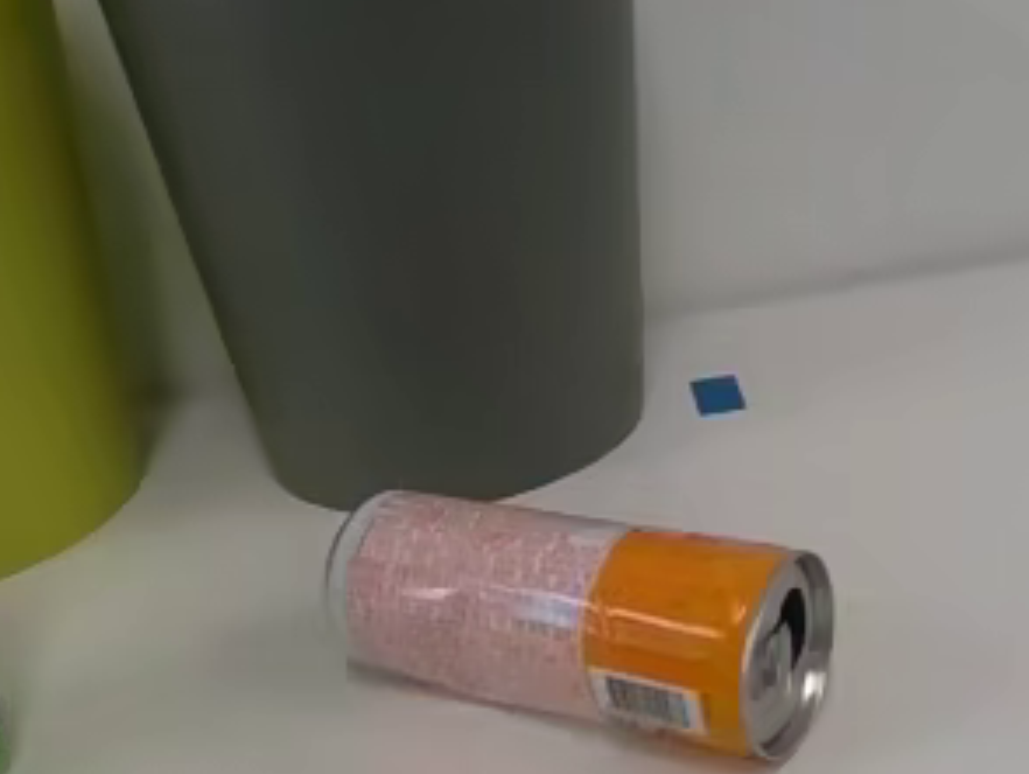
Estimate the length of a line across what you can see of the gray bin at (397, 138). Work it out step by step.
Actual size ≈ 16.6 cm
Edges: (178, 207), (635, 123)
Size in the image = √((635 - 178)² + (207 - 123)²) = 465 px
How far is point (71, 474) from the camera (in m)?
0.53
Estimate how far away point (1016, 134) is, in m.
0.61
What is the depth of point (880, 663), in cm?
37.7
